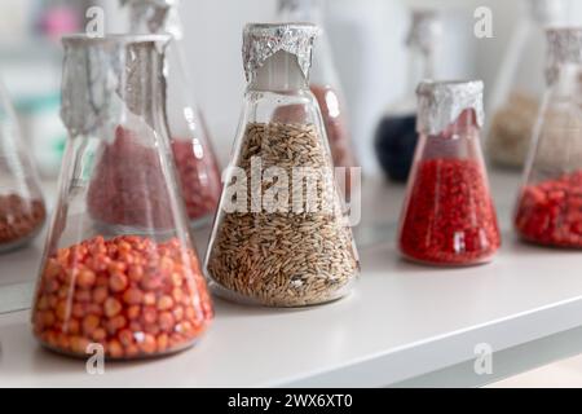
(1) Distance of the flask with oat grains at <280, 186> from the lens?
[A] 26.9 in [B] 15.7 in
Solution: A
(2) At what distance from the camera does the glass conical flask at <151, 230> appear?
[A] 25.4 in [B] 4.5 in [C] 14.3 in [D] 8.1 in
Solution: A
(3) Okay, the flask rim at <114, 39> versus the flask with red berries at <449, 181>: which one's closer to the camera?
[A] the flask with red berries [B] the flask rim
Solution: B
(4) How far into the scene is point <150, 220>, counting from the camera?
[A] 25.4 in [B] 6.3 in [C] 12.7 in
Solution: A
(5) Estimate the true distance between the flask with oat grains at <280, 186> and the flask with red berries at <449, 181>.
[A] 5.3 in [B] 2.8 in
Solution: A
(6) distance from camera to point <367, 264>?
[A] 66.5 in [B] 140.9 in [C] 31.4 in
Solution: C
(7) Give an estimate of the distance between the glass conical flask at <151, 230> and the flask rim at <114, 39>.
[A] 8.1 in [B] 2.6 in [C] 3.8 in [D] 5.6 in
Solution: C
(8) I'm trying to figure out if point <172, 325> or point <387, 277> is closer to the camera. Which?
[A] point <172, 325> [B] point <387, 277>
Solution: A
